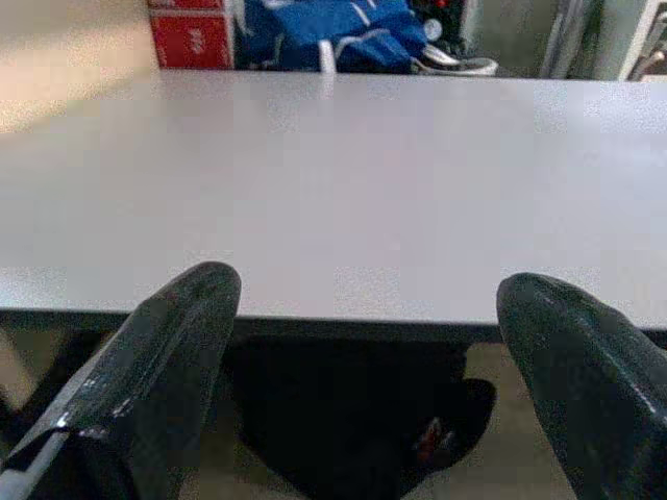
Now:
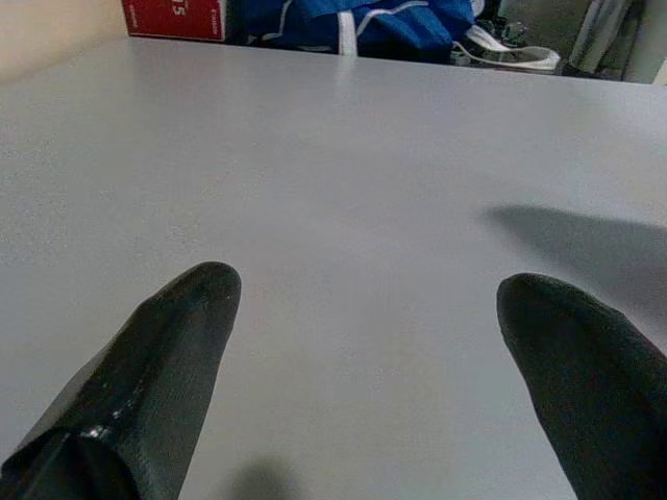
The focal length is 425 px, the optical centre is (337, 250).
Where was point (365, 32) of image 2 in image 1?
[342, 56]
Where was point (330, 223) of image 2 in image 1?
[301, 164]
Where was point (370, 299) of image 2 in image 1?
[318, 192]
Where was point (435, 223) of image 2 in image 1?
[364, 162]
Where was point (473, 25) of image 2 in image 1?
[427, 45]
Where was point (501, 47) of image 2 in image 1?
[451, 60]
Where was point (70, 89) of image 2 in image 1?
[129, 106]
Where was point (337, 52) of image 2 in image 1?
[319, 71]
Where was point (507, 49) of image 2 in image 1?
[456, 61]
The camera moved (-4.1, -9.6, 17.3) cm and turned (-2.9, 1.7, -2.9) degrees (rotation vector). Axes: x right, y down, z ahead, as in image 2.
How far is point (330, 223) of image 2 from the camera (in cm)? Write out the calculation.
In image 1: (301, 164)
Lens distortion: small
Corrected for the turn = (301, 164) rotated by (2.9, -1.7, 2.9) degrees = (293, 139)
Disparity in y = 139 − 223 = -84 px
Pixels from centre = 139 − 250 = -111 px
Depth = (focal length × move down − pixels from centre × move ahead) / disparity = (425 × (-9.6) − (-111) × 17.3) / (-84) = (-4080 − (-1920.3)) / (-84) = -2159.7 / (-84) = 25.7 cm
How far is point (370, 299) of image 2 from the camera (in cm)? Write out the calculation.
In image 1: (318, 192)
Lens distortion: small
Corrected for the turn = (318, 192) rotated by (2.9, -1.7, 2.9) degrees = (309, 169)
Disparity in y = 169 − 299 = -130 px
Pixels from centre = 169 − 250 = -81 px
Depth = (focal length × move down − pixels from centre × move ahead) / disparity = (425 × (-9.6) − (-81) × 17.3) / (-130) = (-4080 − (-1401.3)) / (-130) = -2678.7 / (-130) = 20.6 cm
